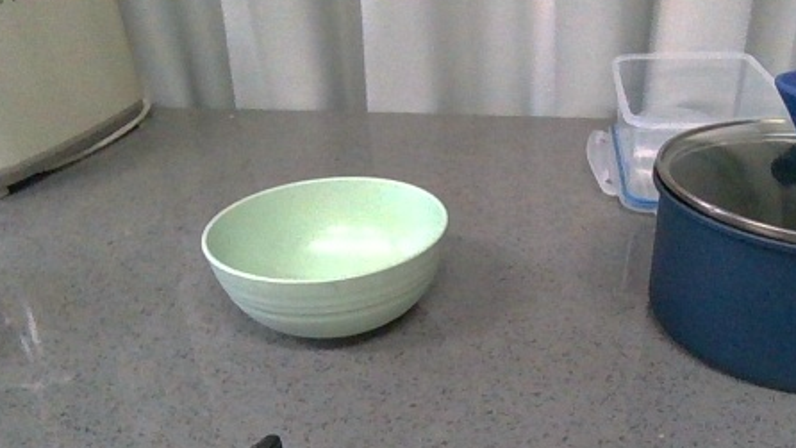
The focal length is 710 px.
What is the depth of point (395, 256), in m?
0.457
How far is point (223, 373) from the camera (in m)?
0.371
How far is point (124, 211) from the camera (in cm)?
55.1
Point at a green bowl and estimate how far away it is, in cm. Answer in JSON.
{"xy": [329, 256], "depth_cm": 45.1}
